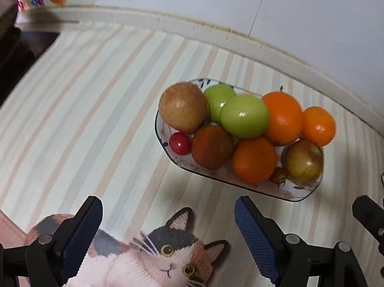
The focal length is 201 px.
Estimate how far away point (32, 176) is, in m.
0.262
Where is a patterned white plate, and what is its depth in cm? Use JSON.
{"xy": [293, 195], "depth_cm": 23.7}
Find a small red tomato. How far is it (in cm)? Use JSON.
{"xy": [180, 143], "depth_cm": 24.7}
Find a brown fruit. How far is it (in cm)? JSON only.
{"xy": [211, 146], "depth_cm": 22.7}
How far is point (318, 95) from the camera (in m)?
0.338
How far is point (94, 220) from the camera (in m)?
0.100
